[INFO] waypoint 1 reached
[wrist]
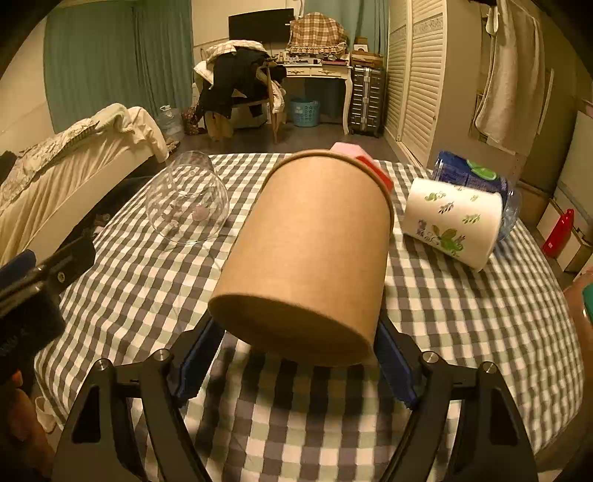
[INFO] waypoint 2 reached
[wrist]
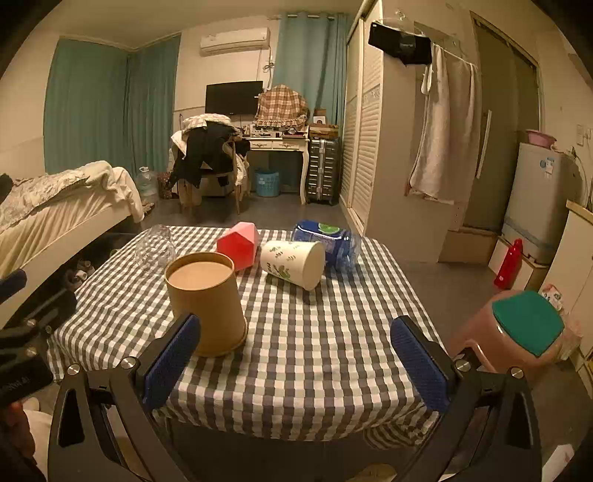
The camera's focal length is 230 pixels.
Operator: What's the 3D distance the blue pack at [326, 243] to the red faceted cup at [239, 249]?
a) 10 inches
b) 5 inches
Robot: b
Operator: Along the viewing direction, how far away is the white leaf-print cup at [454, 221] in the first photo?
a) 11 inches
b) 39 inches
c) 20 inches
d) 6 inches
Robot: d
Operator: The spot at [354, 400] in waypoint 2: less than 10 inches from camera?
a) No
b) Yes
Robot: b
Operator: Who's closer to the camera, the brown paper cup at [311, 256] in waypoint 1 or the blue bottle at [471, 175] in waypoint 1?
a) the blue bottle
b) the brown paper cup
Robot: b
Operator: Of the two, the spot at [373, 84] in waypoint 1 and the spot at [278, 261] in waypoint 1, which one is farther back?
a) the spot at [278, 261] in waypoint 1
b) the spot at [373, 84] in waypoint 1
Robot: b
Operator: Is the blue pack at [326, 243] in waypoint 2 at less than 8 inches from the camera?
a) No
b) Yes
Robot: a
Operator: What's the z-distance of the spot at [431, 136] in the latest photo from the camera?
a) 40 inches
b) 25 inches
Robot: a
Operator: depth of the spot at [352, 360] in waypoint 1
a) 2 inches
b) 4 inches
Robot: b
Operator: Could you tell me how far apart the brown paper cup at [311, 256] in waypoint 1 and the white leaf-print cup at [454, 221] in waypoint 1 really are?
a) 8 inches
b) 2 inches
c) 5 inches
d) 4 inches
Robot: c
